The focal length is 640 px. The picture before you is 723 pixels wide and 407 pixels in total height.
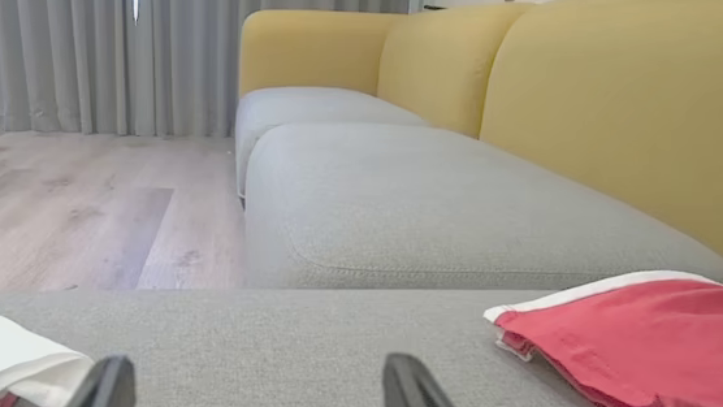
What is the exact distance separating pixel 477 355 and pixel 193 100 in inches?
139.13

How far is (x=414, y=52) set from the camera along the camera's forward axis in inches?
95.60

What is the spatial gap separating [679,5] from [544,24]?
1.473 ft

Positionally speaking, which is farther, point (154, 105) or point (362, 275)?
point (154, 105)

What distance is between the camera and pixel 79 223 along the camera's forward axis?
6.246 feet

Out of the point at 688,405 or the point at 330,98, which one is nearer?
the point at 688,405

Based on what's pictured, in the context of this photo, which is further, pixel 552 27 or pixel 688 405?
pixel 552 27

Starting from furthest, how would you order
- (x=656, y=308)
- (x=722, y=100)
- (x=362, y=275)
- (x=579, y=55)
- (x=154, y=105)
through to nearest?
(x=154, y=105) > (x=579, y=55) > (x=722, y=100) > (x=362, y=275) > (x=656, y=308)

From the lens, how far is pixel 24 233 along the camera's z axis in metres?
1.75

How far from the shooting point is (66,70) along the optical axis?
352.8cm

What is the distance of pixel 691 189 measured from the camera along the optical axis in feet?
3.27

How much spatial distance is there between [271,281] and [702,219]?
611mm

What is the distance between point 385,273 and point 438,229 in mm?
110

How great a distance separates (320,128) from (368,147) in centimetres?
34.6

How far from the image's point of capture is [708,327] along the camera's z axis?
0.35 metres

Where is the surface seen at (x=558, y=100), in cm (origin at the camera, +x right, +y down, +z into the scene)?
(39.1, -19.8, 142.2)

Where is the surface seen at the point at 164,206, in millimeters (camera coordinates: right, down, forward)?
(-678, 3, 2174)

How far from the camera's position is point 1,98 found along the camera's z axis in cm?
347.5

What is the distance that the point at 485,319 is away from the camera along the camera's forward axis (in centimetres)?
45.5

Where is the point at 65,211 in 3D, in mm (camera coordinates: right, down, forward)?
(-966, 13, 2008)

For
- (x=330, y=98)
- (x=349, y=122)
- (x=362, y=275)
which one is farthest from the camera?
(x=330, y=98)

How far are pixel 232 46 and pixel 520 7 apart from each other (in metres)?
2.20

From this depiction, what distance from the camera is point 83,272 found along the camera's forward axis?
1.48 metres
